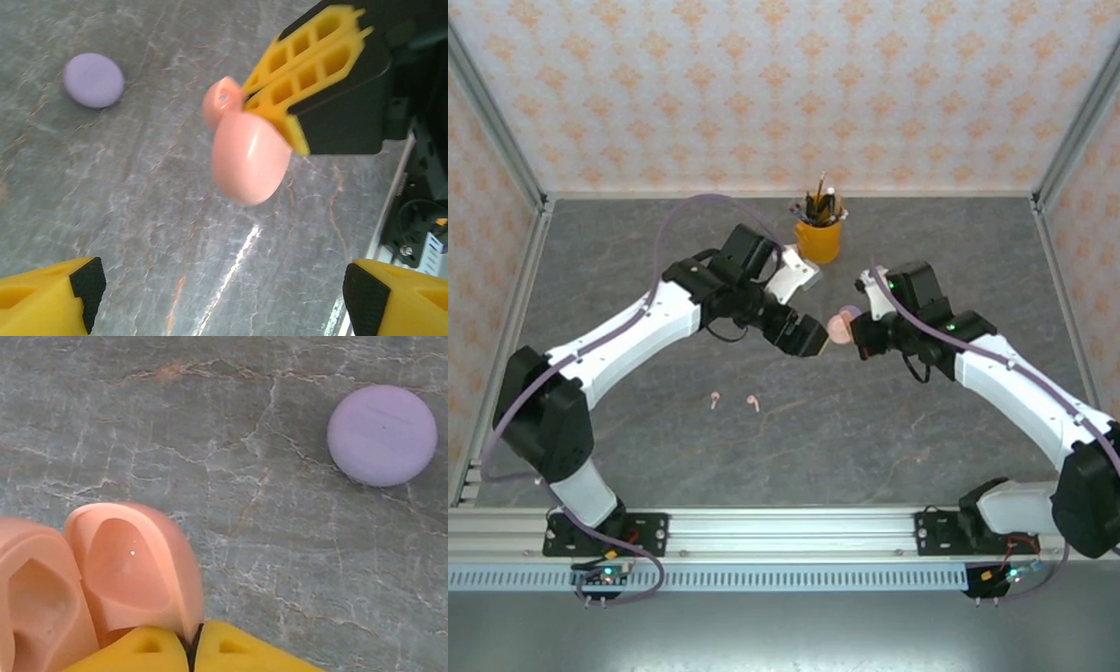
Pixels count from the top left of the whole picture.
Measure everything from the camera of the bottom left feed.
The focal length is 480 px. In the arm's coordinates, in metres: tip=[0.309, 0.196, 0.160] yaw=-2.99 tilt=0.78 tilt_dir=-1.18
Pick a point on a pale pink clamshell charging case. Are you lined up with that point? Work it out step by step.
Pale pink clamshell charging case: at (32, 619)
Going straight down, the gripper lands at: (264, 627)
Offset right in the picture ≈ -0.022 m
Offset up in the picture ≈ 0.005 m
Picture right, in the arm's axes = (cos(yaw), sin(yaw)) = (cos(-2.99), sin(-2.99)) = (-0.989, -0.151)
Picture up, in the arm's axes = (-sin(yaw), cos(yaw)) = (0.151, -0.989)
Move = offset right · picture right + offset up · picture up = -0.022 · (-0.989, -0.151) + 0.005 · (0.151, -0.989) = (0.023, -0.002) m
Target = tip + move = (0.309, 0.196) + (0.023, -0.002) = (0.332, 0.194) m
Distance to move = √(0.023² + (-0.002)²) = 0.023 m
Lined up (within 0.02 m)? 0.023 ≥ 0.02, so no
